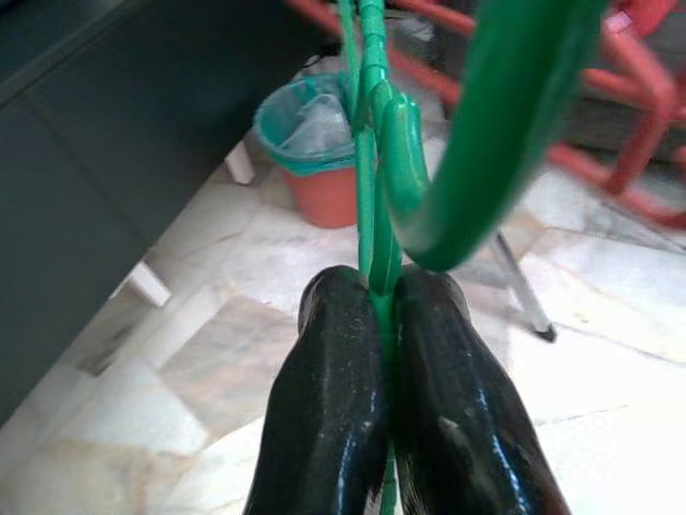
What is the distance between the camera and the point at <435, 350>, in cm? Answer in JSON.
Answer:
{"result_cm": 6.5}
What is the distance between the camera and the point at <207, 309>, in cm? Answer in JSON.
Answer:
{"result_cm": 94.5}
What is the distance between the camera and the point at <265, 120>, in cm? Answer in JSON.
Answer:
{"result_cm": 90.1}
